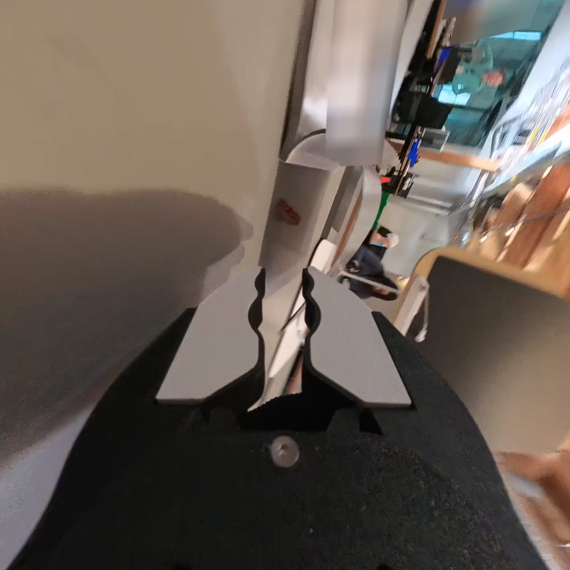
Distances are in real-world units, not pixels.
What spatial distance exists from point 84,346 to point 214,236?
69mm

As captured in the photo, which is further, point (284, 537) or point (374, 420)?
point (374, 420)

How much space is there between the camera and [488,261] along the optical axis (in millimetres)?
371

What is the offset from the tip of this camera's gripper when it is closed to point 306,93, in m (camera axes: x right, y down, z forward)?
(0.013, -0.099, -0.010)

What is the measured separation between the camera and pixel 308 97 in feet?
0.461

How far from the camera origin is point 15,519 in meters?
0.082

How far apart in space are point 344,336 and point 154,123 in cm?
9.2

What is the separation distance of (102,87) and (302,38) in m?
0.117

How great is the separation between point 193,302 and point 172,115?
82 millimetres

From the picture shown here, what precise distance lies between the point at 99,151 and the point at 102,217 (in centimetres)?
1.8

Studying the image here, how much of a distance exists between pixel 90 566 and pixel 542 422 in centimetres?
67.7

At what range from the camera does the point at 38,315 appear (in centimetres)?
6.5

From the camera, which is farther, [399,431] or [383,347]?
[383,347]

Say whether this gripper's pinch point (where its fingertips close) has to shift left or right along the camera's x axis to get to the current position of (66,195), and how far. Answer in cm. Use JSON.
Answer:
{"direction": "left", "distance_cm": 5.6}

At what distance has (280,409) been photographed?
0.252 feet

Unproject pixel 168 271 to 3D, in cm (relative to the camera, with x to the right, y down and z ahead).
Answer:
(-5.0, -0.6, 10.2)

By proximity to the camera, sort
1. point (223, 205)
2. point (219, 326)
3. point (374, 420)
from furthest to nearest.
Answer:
point (223, 205) > point (219, 326) > point (374, 420)

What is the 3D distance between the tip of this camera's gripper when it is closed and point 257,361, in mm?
78

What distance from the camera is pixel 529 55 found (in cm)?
489.4

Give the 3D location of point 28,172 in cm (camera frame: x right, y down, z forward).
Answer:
(-5.8, -2.5, 5.4)

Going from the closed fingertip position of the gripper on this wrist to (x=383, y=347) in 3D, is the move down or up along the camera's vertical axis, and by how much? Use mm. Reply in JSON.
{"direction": "down", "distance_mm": 29}

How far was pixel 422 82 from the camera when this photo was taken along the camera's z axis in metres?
3.243

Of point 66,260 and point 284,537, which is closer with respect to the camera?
point 284,537

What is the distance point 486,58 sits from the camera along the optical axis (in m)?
3.733

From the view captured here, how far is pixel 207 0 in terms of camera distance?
0.247ft

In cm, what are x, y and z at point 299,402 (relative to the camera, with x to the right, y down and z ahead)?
(0.5, 3.8, 7.8)

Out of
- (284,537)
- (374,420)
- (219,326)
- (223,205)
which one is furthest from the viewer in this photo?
(223,205)
